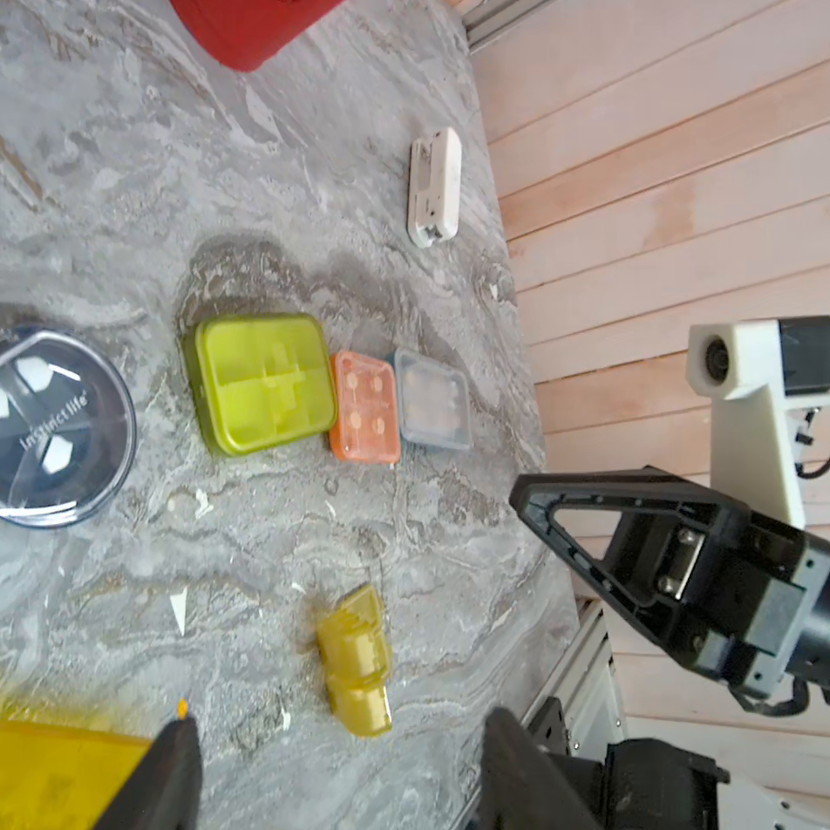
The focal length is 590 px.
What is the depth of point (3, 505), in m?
0.209
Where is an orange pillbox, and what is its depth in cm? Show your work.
Location: (363, 433)
Endpoints: (364, 356), (364, 462)
Span in the image = 462 - 356 = 106 px
Real span: about 6.8 cm
Depth = focal length * real span / span in the image = 590 * 6.8 / 106 = 37.8 cm
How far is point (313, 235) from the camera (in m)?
0.410
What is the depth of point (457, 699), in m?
0.459
